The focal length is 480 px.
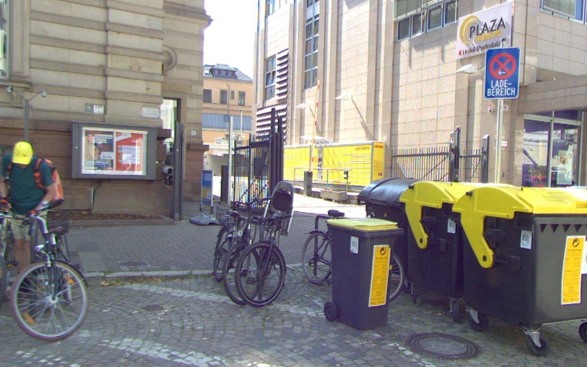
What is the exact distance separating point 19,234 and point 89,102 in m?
6.17

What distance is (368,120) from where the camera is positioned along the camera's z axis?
21669 mm

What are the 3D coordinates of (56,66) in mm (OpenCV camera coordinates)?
(-5149, -2456, 10754)

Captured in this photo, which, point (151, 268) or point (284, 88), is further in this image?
point (284, 88)

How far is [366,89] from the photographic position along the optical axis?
21.7m

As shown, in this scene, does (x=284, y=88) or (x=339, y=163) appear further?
(x=284, y=88)

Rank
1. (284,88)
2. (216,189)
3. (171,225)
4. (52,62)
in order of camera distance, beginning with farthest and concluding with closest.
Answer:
(284,88), (216,189), (52,62), (171,225)

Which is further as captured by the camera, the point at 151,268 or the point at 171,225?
the point at 171,225

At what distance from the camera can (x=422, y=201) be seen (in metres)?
5.48

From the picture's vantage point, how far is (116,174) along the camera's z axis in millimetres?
10969

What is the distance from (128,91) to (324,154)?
1333 centimetres

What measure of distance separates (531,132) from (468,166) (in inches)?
125

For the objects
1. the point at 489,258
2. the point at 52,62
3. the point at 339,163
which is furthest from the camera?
the point at 339,163

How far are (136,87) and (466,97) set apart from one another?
10984 millimetres

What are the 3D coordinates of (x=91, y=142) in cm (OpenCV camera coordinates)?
(-443, -87, 1082)

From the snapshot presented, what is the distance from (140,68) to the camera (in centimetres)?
1150

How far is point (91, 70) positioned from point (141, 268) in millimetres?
6178

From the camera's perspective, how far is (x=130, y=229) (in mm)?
9252

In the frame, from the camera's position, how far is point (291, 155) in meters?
26.7

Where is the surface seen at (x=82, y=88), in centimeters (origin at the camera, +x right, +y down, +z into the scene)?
(-470, -203, 1098)

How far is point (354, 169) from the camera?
841 inches

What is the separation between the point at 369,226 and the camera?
4724 mm

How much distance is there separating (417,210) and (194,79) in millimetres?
13708
